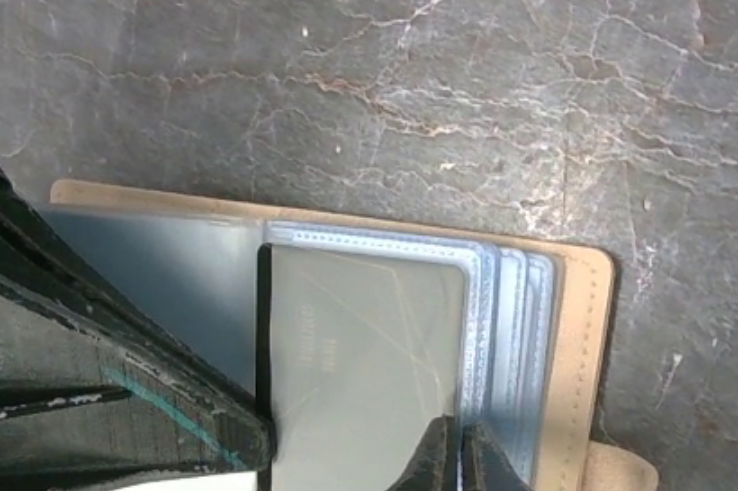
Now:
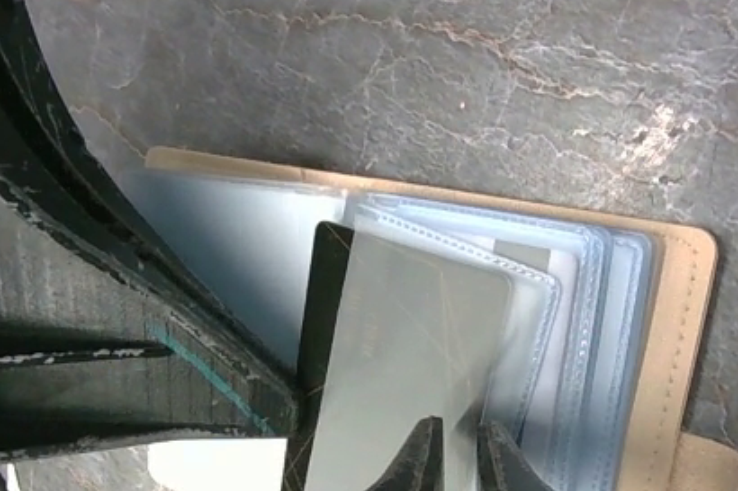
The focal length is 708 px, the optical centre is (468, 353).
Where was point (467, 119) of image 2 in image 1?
[343, 162]
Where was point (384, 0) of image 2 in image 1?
[257, 57]
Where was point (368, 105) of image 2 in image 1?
[251, 155]
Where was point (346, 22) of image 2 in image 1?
[224, 79]
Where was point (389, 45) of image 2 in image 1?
[266, 99]
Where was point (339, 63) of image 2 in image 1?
[221, 118]
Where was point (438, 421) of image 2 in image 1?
moved
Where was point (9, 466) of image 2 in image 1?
out of view
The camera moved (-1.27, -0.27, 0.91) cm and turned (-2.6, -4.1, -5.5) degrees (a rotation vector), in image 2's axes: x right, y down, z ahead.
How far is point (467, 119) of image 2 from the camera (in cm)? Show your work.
Match in image 1: (343, 162)
Lens distortion: small
With the camera's turn undone = (343, 162) rotated by (2.6, 4.1, 5.5) degrees = (414, 120)
Shift in x = 414 - 467 = -53 px
Pixels from centre = 414 - 468 = -54 px
Depth = (focal length * move right - pixels from centre * move ahead) / shift = (708 * (-1.27) - (-54) * 0.91) / (-53) = (-899.16 - (-49.14)) / (-53) = -850.02 / (-53) = 16.0 cm
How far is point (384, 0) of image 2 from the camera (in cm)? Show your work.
Match in image 1: (257, 57)
Lens distortion: small
With the camera's turn undone = (257, 57) rotated by (2.6, 4.1, 5.5) degrees = (338, 7)
Shift in x = 338 - 384 = -46 px
Pixels from centre = 338 - 468 = -130 px
Depth = (focal length * move right - pixels from centre * move ahead) / shift = (708 * (-1.27) - (-130) * 0.91) / (-46) = (-899.16 - (-118.3)) / (-46) = -780.86 / (-46) = 17.0 cm
